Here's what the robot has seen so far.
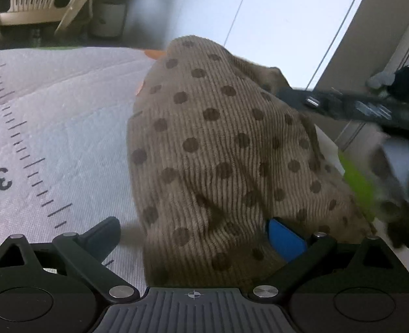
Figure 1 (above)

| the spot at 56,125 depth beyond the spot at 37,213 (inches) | 2 |
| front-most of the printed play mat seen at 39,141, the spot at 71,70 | printed play mat seen at 39,141 |
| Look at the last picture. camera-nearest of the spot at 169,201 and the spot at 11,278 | spot at 11,278 |
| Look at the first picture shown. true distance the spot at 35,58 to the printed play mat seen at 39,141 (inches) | 5 |
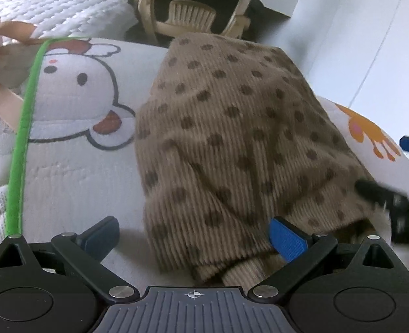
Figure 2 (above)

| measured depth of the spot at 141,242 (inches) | 6 |
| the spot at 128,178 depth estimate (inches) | 7 |
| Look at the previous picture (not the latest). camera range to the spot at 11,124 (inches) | 6 |
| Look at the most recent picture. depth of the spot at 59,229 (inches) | 5 |
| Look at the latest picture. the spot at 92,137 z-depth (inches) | 8 |
